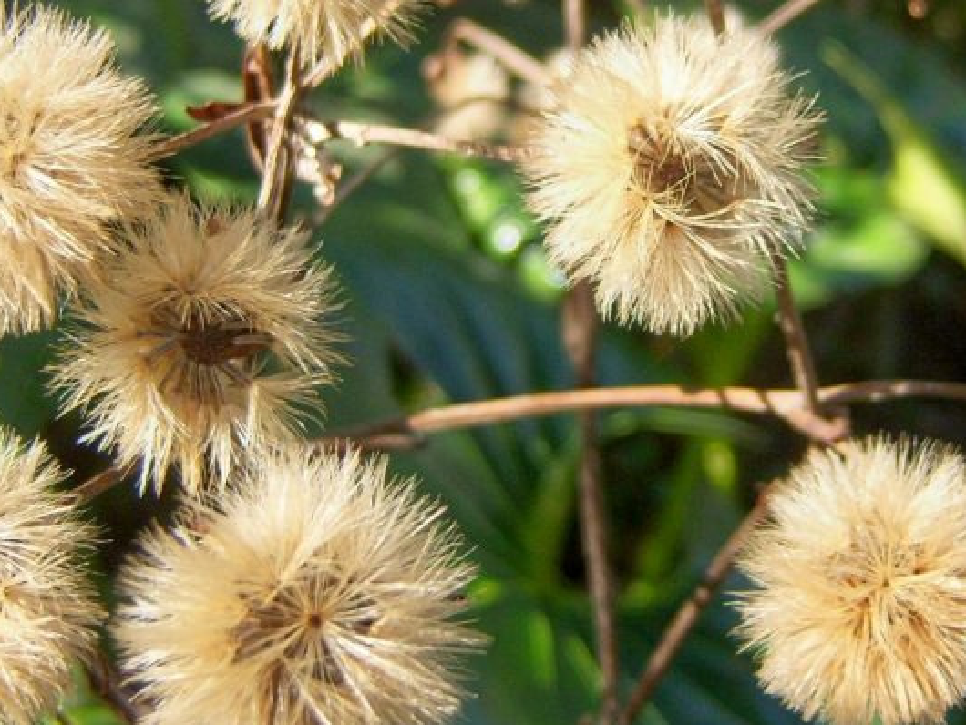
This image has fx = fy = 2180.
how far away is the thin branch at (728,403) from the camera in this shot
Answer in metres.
About 0.171 metres from the camera.
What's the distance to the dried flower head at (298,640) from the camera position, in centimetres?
About 14.1 centimetres.
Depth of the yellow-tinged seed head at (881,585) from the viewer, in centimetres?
Estimated at 15.3 centimetres.
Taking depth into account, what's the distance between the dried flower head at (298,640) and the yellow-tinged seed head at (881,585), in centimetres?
Close to 4.1 centimetres.
